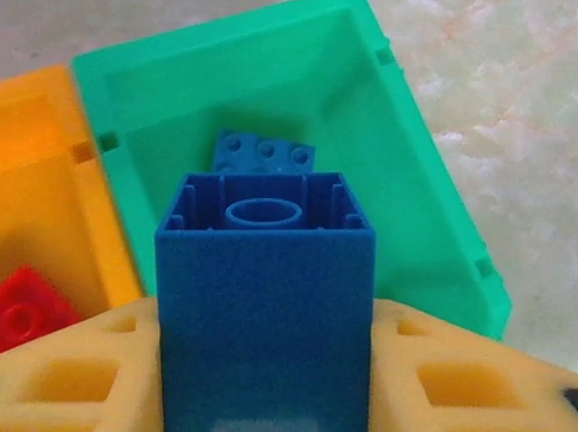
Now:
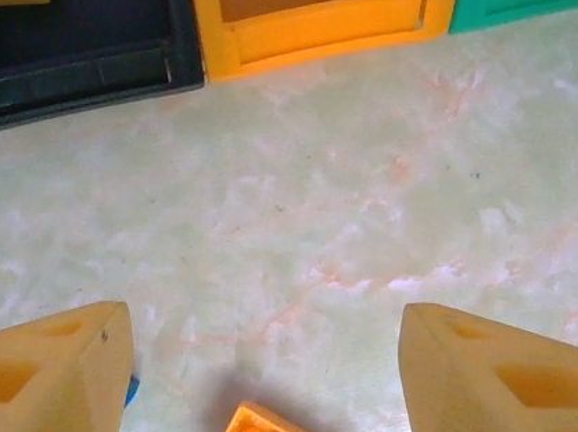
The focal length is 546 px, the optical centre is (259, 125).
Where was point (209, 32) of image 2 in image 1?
out of view
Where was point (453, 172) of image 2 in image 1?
out of view
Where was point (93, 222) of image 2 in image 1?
out of view
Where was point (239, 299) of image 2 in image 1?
out of view
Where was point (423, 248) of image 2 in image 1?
out of view
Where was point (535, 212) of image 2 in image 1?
out of view
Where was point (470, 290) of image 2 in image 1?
out of view
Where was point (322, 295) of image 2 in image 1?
out of view
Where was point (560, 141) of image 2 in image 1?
out of view
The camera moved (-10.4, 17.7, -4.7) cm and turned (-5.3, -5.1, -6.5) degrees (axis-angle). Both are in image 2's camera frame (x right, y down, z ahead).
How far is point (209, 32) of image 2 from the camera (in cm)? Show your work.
In image 1: out of view, so can't triangulate
Depth by eye ~ 23.2 cm
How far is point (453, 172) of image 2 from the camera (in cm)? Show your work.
In image 1: out of view, so can't triangulate
Depth by eye ~ 28.6 cm
